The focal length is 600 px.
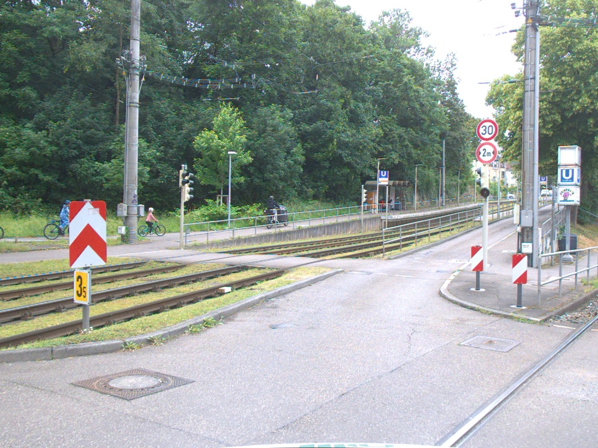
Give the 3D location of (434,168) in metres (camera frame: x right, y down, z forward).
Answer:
(16.76, -6.50, 74.26)

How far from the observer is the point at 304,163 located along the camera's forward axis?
138 ft

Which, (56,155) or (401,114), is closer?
(56,155)

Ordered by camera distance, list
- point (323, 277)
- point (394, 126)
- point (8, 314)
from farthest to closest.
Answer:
point (394, 126) → point (323, 277) → point (8, 314)

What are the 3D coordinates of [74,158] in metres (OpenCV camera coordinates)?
(-14.86, -4.14, 40.34)

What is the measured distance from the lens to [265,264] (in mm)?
17872

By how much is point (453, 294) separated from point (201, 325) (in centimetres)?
575

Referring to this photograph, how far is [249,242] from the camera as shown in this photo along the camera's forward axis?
29069mm

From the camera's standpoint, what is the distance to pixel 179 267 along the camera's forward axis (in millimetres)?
18215

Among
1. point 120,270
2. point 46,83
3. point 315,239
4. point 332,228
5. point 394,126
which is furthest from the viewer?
point 394,126

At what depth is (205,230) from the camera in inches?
1260

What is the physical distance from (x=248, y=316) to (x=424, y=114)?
2026 inches

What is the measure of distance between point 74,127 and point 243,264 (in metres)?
24.8

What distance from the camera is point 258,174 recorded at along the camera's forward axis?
40.5m

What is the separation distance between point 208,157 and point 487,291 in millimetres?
26269

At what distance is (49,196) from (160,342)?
36004 mm

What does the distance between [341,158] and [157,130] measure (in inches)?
590

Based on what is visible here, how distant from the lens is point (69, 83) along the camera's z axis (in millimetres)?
40673

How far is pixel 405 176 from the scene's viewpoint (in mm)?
62090

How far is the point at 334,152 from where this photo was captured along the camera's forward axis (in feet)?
156

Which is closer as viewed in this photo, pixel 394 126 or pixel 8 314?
pixel 8 314

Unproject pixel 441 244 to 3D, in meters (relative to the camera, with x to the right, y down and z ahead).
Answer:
(6.07, 0.82, 25.50)

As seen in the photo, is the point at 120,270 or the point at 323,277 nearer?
the point at 323,277
